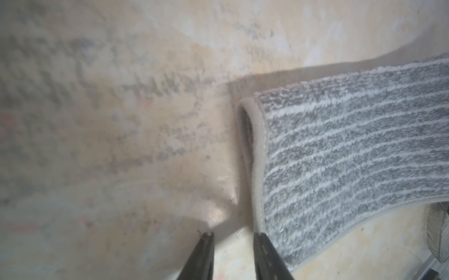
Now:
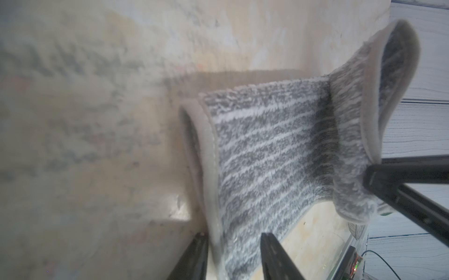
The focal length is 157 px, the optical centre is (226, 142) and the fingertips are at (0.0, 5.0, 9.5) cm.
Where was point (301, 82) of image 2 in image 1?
[360, 75]
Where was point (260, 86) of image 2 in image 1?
[312, 83]
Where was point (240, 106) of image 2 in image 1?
[292, 102]
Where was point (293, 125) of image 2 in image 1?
[346, 120]
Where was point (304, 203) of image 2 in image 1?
[362, 208]
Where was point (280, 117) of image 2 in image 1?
[332, 113]
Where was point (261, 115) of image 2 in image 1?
[312, 111]
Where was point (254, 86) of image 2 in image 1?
[306, 83]
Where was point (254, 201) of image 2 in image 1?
[301, 196]
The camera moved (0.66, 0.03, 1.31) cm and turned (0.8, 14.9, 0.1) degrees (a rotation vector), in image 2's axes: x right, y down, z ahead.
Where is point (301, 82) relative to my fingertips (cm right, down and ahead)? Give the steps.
Match in image 1: (360, 75)
Lens distortion: small
Corrected for the turn = (360, 75) rotated by (-0.8, -14.9, -0.1) degrees = (301, 88)
Parallax in y = 88 - 82 = 6 px, too small to triangulate
Depth by eye: about 10.3 cm
Right of the camera: about 4.9 cm
Down from the camera: about -3.7 cm
Offset = (right, down, depth) - fingertips = (4.9, -3.7, 10.3) - (0.0, 5.0, 9.5) = (4.9, -8.7, 0.8) cm
If I closed now, would that point be between the fingertips? no
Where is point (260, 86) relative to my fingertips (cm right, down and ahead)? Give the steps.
Match in image 1: (312, 83)
Lens distortion: small
Corrected for the turn = (312, 83) rotated by (-0.8, -14.9, -0.1) degrees = (264, 91)
Parallax in y = 91 - 86 = 5 px, too small to triangulate
Depth by eye: about 8.4 cm
Right of the camera: about 1.8 cm
Down from the camera: about -2.8 cm
Offset = (right, down, depth) - fingertips = (1.8, -2.8, 8.4) - (0.0, 5.0, 9.5) = (1.8, -7.8, -1.1) cm
If I closed now, would that point be between the fingertips? no
